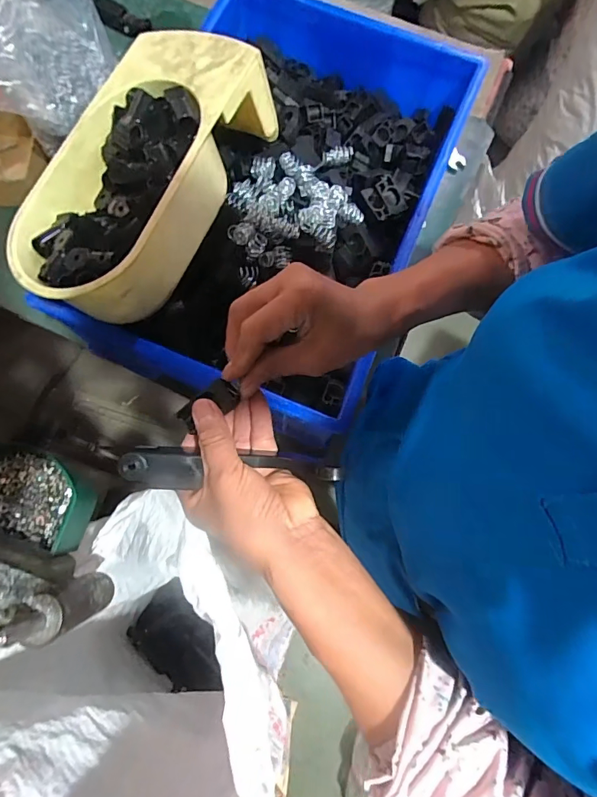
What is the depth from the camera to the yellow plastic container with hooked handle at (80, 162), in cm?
40.6
